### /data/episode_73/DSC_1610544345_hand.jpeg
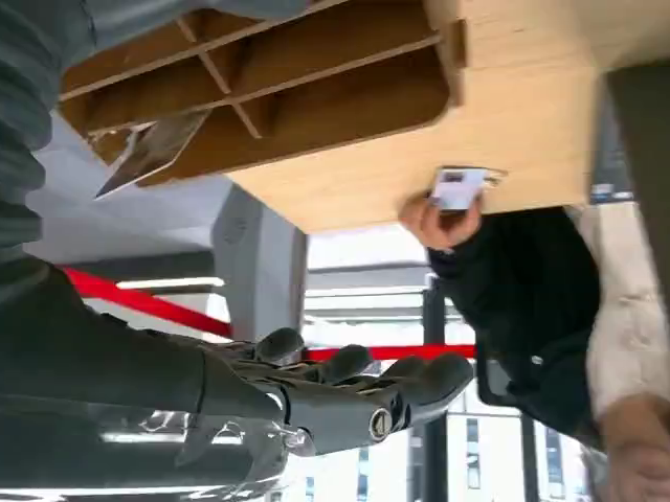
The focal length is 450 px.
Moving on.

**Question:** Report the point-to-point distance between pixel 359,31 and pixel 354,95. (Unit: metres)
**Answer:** 0.03 m

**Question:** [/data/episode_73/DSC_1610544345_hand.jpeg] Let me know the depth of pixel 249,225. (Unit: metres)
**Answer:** 1.46 m

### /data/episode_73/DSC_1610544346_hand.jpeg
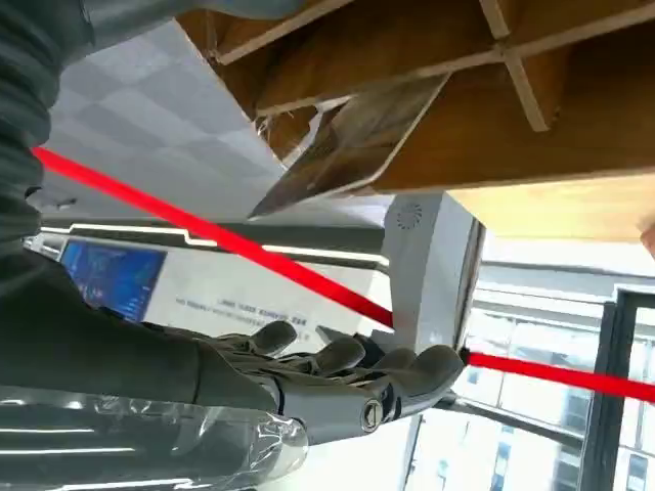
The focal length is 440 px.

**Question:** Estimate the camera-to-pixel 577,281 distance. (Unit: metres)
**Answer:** 3.16 m

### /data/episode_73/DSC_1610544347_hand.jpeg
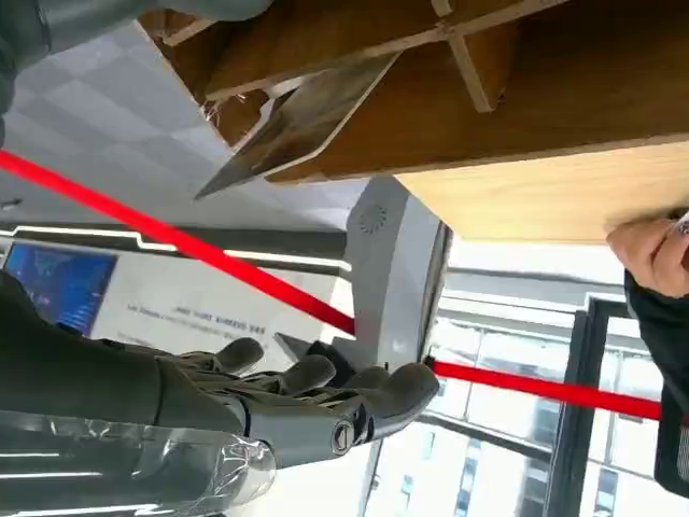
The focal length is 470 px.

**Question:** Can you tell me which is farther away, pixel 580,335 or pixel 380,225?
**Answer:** pixel 580,335

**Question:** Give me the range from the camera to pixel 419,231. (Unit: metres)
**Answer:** 1.42 m

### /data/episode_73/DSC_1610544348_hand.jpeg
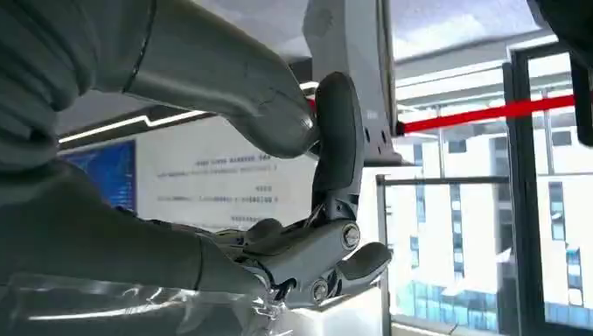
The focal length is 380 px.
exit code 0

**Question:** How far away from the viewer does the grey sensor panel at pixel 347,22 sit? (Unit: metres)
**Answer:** 1.27 m

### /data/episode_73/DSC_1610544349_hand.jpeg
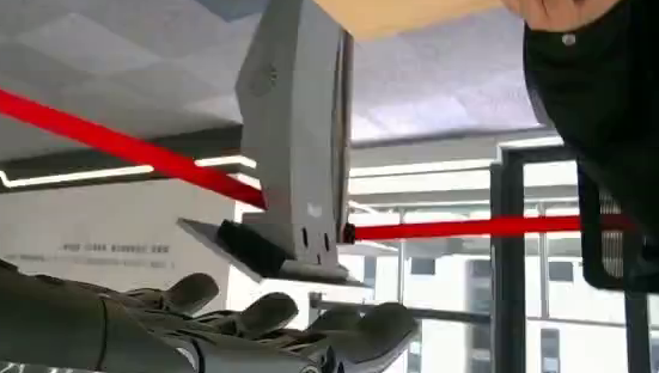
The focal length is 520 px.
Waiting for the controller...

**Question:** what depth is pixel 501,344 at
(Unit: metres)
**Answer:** 3.25 m

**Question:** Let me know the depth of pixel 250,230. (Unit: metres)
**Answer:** 1.29 m

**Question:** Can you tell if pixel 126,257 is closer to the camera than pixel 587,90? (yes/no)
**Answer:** no

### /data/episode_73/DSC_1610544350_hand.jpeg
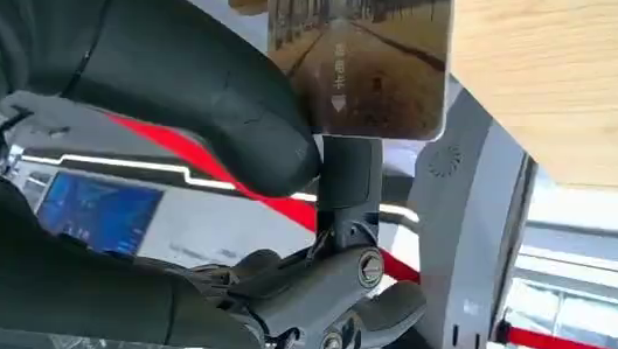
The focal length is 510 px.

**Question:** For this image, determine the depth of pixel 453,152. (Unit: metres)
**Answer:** 1.32 m

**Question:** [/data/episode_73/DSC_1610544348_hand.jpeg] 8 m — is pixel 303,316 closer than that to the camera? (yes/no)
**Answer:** yes

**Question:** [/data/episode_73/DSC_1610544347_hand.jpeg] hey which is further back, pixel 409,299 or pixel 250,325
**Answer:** pixel 250,325

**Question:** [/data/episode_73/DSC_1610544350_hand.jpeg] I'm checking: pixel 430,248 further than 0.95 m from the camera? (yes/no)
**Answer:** yes

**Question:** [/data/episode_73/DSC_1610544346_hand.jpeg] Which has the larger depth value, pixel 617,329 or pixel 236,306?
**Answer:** pixel 236,306

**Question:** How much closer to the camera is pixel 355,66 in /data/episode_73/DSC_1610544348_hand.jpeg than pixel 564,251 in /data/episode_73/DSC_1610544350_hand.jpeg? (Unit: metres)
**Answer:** 1.98 m

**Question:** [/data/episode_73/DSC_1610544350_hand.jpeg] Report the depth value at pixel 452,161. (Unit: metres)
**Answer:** 1.31 m

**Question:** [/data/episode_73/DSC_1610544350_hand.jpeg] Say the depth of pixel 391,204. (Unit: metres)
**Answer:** 3.37 m

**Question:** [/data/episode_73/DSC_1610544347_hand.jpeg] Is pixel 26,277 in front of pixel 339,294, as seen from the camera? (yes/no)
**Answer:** no

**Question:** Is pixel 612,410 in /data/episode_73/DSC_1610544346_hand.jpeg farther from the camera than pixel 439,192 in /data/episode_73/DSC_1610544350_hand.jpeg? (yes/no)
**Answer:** yes

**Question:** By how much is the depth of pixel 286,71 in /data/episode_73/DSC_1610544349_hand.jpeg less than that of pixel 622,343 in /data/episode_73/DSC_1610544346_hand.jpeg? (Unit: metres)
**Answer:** 1.71 m

